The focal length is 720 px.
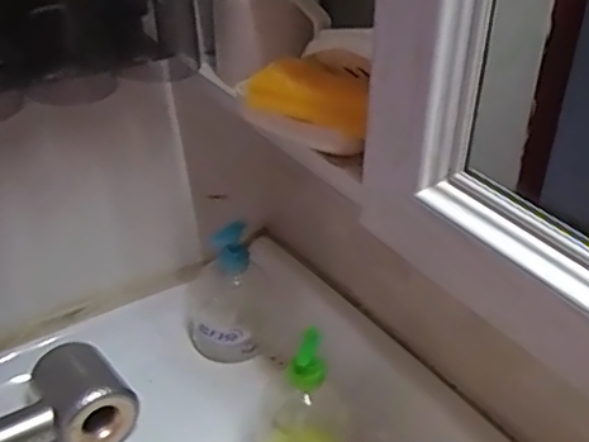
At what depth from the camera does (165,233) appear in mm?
810

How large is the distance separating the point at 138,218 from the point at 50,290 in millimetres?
122

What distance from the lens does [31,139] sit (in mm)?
599

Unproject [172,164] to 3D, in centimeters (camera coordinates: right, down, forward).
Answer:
(-12.2, -5.7, 74.4)

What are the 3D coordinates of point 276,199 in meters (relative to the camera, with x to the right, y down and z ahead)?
(-0.020, -0.024, 0.842)

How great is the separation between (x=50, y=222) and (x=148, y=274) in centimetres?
15.8

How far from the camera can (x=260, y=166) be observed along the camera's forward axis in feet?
2.698

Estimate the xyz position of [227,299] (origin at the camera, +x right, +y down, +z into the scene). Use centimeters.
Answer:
(-7.2, 8.6, 78.5)

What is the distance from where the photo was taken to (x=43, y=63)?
1.948 feet

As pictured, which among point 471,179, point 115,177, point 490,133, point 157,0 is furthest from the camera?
point 490,133

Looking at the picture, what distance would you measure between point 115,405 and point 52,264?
0.548 ft

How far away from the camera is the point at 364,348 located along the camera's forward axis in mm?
870

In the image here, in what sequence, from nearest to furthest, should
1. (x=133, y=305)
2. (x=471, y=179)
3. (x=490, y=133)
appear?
(x=471, y=179) → (x=133, y=305) → (x=490, y=133)

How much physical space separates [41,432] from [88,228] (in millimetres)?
201

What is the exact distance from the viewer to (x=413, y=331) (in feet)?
2.409

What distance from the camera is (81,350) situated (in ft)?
2.381

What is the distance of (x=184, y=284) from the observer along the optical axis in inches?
33.82

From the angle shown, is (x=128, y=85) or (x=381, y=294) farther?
(x=381, y=294)

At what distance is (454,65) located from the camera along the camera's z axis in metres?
0.370

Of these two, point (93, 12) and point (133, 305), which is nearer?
point (93, 12)

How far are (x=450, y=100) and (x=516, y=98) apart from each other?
2.412 ft

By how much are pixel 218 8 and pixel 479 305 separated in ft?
1.083

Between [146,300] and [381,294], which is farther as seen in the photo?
[146,300]
